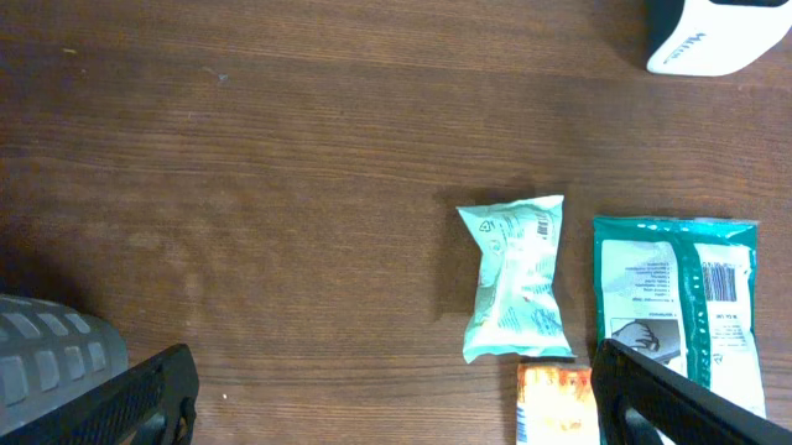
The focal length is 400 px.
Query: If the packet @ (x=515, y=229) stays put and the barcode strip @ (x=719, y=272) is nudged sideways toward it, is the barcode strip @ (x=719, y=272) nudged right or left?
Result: left
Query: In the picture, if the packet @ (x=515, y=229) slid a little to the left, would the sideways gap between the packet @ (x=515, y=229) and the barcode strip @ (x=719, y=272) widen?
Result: yes
